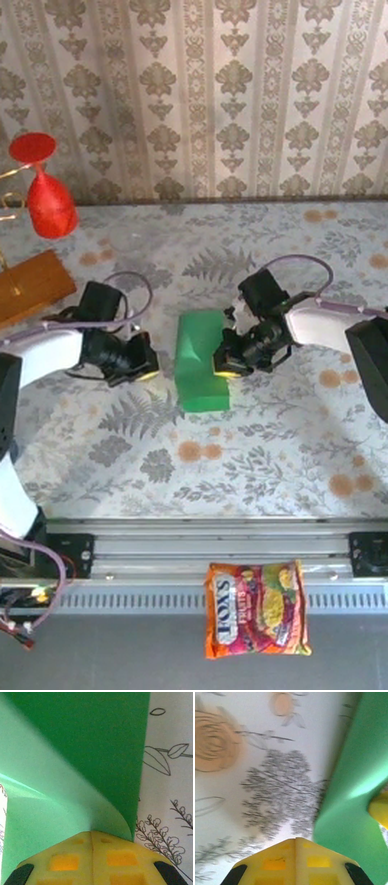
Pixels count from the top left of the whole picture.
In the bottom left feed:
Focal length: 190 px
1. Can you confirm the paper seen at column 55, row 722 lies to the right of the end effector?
No.
